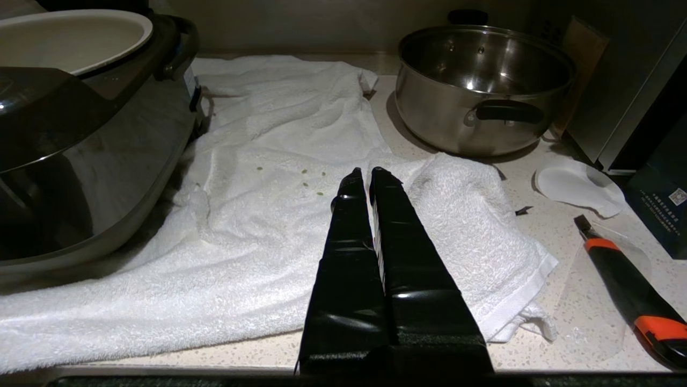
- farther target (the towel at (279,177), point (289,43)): point (289,43)
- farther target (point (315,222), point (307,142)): point (307,142)
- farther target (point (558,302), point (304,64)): point (304,64)
